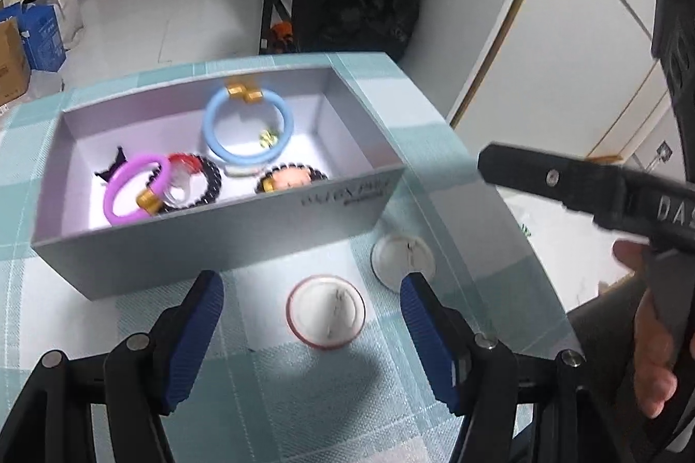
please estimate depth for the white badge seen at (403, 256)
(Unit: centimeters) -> 19.0 cm.
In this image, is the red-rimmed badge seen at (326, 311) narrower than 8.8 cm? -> Yes.
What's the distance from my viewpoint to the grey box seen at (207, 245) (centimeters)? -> 14.2 cm.
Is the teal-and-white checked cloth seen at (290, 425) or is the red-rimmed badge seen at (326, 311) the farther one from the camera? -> The red-rimmed badge.
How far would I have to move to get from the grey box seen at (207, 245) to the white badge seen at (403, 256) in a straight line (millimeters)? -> 116 mm.
